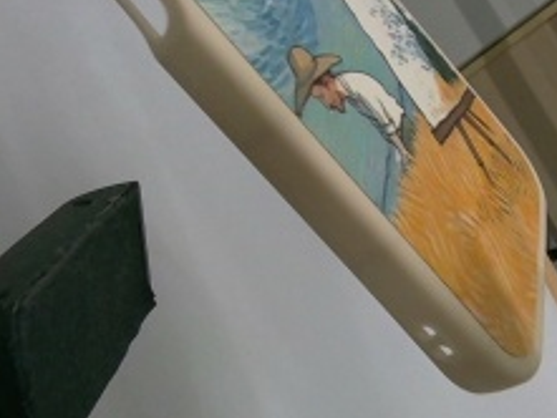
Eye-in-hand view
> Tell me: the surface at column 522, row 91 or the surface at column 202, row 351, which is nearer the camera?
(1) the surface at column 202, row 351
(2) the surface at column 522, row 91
(1)
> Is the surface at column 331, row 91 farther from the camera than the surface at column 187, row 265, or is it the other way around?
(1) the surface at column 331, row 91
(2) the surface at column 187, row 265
(2)
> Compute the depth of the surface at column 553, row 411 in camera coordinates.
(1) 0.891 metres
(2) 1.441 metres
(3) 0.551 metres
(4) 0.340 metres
(4)
